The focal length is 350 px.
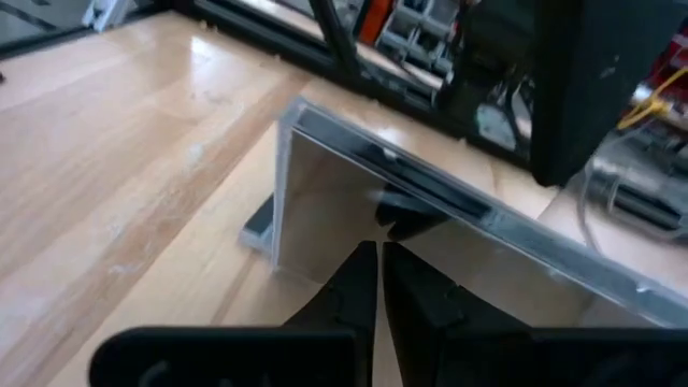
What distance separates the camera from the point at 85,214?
18.9 cm

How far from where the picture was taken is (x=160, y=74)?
1.008 feet

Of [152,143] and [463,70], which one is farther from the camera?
[463,70]

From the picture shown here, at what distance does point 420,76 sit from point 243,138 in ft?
0.956

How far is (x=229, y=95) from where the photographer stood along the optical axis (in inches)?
12.69

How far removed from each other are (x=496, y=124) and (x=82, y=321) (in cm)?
43.7

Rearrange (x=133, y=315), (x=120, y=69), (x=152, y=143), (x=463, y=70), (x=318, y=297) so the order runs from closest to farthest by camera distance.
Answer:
(x=318, y=297) → (x=133, y=315) → (x=152, y=143) → (x=120, y=69) → (x=463, y=70)

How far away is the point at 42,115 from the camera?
227mm

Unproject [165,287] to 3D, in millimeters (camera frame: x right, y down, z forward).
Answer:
(-92, 47, 177)

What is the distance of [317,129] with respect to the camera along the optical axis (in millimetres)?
92

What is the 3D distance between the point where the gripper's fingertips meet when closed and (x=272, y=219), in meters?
0.134

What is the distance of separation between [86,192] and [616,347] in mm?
241

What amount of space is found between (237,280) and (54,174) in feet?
0.404

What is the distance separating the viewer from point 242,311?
7.20 inches

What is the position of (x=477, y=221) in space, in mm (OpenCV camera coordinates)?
(36, 7, 95)

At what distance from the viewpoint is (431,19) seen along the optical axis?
1.728 meters

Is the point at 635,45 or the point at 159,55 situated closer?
the point at 635,45

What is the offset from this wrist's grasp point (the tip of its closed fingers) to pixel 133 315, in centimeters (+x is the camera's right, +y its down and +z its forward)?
(-11.0, 3.8, 5.3)

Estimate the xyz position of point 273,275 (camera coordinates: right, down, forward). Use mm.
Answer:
(-42, 47, 205)

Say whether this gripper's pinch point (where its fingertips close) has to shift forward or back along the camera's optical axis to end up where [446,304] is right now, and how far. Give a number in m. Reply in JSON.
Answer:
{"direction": "back", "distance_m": 0.043}

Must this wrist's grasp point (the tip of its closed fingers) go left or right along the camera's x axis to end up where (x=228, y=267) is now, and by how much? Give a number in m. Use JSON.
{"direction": "left", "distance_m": 0.077}

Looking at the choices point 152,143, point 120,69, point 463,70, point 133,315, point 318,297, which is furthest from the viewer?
point 463,70

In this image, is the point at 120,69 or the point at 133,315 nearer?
the point at 133,315

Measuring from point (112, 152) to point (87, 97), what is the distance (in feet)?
0.208

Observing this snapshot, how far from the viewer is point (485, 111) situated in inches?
16.62

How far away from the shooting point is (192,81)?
31.7 cm

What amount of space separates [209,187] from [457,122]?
0.977ft
